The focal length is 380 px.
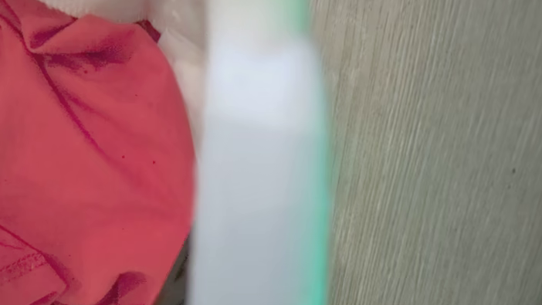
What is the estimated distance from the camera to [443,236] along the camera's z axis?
207 millimetres

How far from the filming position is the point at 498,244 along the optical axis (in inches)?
8.12

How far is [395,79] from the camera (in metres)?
0.195

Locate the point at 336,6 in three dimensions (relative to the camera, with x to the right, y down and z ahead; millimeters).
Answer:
(31, -71, 191)

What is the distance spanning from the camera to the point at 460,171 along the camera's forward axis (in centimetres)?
20.0

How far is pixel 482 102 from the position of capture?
0.635 feet

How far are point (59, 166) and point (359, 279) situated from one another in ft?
0.539

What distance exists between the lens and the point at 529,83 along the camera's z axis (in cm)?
19.0

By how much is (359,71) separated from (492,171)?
82mm

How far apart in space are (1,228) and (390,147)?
0.598ft

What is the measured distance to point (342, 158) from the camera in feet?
0.671

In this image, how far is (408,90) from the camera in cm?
19.5

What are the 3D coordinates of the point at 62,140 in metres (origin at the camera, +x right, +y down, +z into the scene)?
(-0.082, -0.005, 0.142)

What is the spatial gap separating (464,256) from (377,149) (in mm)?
74

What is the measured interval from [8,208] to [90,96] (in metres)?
0.058

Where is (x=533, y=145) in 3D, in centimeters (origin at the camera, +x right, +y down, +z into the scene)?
(12.6, -0.3, 19.5)

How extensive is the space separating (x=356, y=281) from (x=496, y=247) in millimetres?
73

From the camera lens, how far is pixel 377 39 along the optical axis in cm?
19.2
